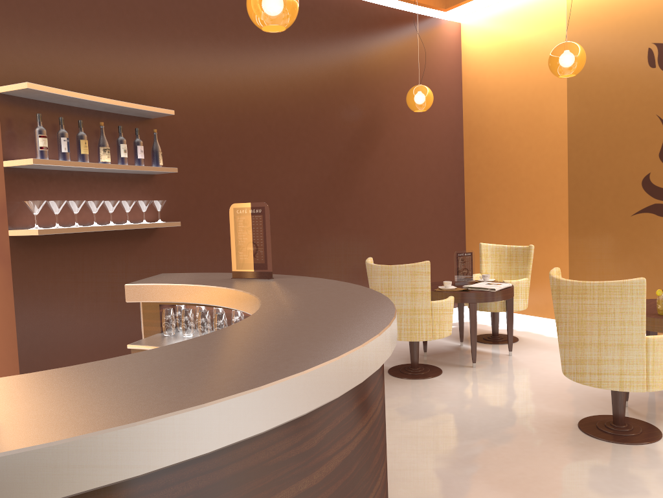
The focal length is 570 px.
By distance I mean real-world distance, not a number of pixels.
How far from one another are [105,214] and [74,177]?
360 mm

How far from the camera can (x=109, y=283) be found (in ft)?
14.0

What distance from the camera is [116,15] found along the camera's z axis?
4314mm

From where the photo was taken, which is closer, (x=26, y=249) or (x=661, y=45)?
(x=26, y=249)

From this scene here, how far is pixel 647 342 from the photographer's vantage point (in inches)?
127

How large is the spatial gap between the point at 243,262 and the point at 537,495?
75.8 inches

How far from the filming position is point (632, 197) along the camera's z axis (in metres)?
5.76

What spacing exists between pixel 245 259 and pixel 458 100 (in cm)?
519

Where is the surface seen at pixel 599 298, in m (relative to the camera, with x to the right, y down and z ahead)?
(1.53, 0.28, 3.29)

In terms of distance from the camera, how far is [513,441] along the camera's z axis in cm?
353

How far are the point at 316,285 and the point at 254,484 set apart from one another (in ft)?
5.06

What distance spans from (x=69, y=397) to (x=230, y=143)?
4343 millimetres

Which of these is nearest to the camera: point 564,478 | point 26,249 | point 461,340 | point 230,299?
point 230,299

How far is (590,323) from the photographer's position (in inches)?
132

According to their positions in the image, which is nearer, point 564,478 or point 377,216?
point 564,478

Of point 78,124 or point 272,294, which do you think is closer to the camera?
point 272,294

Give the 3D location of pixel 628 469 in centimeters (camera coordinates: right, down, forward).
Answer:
(161, 119, 311)

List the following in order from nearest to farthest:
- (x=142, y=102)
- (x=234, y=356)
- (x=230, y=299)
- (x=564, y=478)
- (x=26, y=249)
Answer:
(x=234, y=356) < (x=230, y=299) < (x=564, y=478) < (x=26, y=249) < (x=142, y=102)

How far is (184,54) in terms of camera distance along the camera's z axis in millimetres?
4885

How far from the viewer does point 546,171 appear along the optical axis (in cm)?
655

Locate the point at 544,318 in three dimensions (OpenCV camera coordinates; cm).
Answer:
(254, 83, 684)

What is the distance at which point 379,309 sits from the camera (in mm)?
2043

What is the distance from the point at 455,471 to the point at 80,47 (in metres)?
3.71
